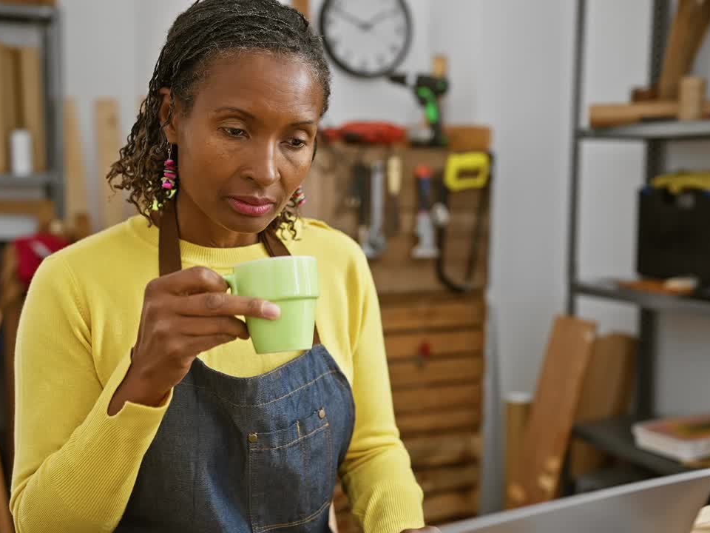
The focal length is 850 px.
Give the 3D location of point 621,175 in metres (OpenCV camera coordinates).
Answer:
(0.93, -0.31, 2.99)

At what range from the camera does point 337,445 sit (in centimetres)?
115

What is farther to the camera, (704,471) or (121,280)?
(121,280)

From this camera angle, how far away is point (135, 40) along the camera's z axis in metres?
3.81

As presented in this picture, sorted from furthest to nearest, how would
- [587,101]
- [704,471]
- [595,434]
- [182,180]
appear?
[587,101] → [595,434] → [182,180] → [704,471]

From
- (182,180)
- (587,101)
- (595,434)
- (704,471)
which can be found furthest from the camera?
(587,101)

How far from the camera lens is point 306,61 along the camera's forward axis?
0.97 m

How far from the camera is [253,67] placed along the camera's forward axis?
93 centimetres

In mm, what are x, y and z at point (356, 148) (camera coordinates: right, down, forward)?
(6, -400, 2891)

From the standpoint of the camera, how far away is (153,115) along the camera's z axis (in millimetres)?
1070

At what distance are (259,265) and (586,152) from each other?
8.58ft

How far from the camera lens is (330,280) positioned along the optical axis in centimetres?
121

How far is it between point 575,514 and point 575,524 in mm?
11

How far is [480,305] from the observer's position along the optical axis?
311cm

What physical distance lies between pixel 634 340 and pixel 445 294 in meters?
0.65

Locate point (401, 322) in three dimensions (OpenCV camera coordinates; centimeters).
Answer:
(16, 19, 296)

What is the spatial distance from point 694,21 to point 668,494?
2194 mm

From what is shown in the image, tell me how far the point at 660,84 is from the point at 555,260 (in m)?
0.95

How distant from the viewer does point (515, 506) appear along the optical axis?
9.74 ft

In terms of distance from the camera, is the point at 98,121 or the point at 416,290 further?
the point at 98,121

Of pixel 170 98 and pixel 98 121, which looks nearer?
pixel 170 98

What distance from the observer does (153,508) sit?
1011mm

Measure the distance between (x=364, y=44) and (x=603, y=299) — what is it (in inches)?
51.9
